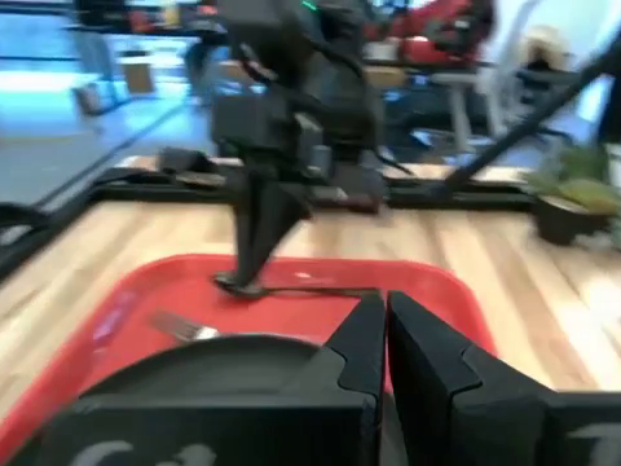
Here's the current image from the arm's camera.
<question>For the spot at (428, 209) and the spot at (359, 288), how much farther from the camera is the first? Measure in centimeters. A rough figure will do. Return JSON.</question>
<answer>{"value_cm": 16}</answer>
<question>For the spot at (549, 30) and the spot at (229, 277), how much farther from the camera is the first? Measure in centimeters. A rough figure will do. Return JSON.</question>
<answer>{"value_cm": 256}</answer>
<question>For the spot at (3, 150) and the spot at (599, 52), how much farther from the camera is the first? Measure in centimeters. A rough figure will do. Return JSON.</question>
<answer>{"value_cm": 267}</answer>
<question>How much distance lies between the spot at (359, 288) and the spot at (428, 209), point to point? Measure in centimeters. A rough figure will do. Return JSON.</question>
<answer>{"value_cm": 23}</answer>
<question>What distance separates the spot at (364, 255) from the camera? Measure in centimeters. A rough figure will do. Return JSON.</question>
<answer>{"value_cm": 51}</answer>
